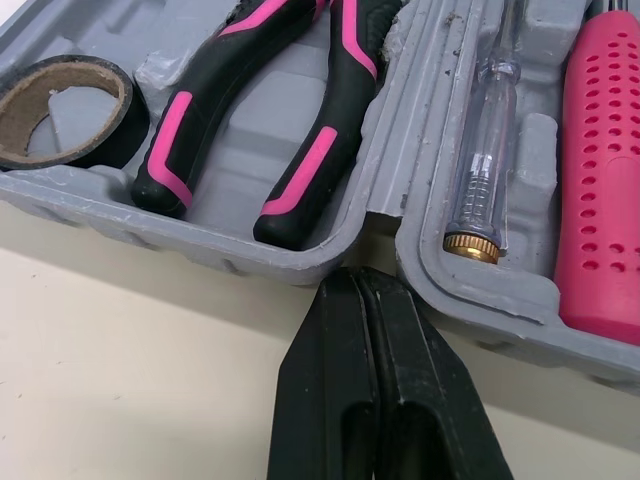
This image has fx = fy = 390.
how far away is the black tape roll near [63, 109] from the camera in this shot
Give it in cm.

11

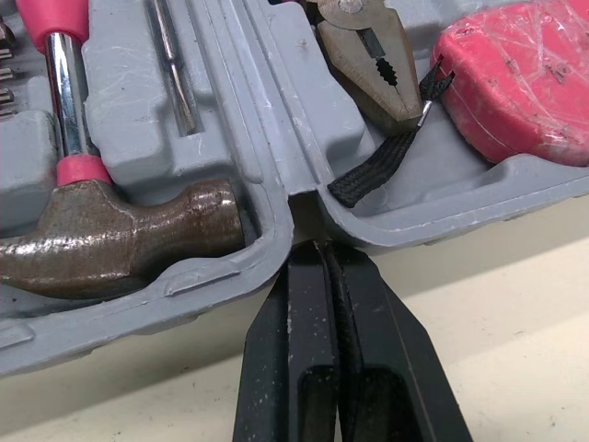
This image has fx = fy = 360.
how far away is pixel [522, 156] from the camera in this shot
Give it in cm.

9

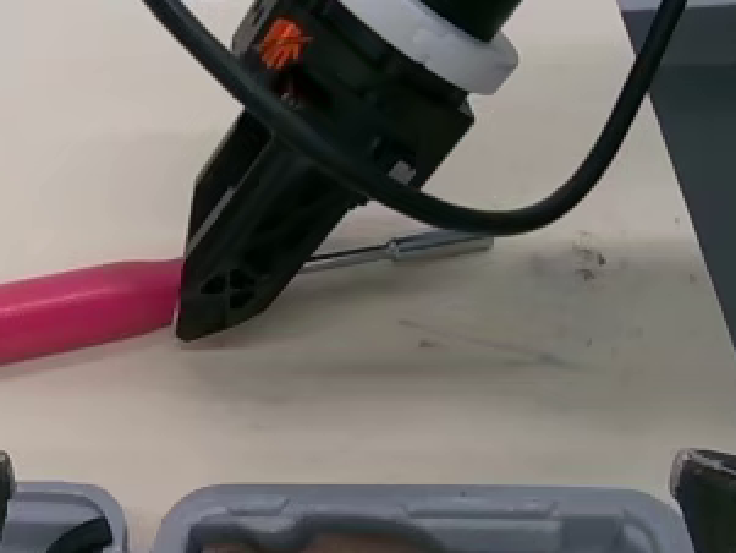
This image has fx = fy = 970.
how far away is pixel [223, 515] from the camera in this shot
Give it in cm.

22

